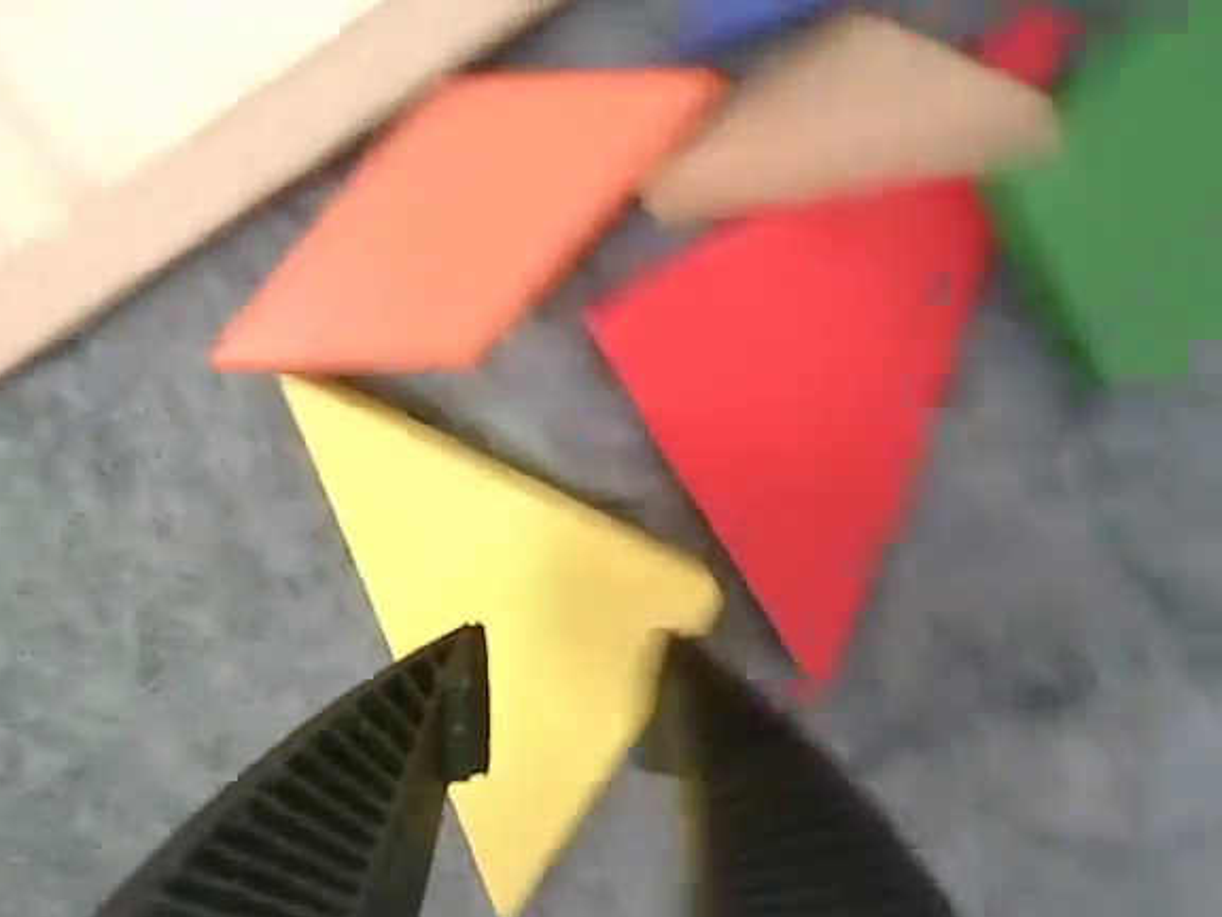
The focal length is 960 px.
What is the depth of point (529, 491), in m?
0.135
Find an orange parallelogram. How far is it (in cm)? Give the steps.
Location: (469, 213)
Opposite edges: (383, 143), (543, 292)
Apparent span = sqrt((543 - 383)**2 + (292 - 143)**2) = 219 px
Physical span ~ 2.7 cm
Distance = focal length * physical span / apparent span = 960 * 2.7 / 219 = 11.8 cm
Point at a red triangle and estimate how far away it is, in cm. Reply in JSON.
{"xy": [817, 381], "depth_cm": 13.2}
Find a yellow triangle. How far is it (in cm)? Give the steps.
Location: (522, 561)
Opposite edges: (392, 650), (659, 541)
Apparent span = sqrt((659 - 392)**2 + (650 - 541)**2) = 288 px
Physical span ~ 4.2 cm
Distance = focal length * physical span / apparent span = 960 * 4.2 / 288 = 14.0 cm
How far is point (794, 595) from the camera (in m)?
0.144
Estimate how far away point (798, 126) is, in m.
0.115
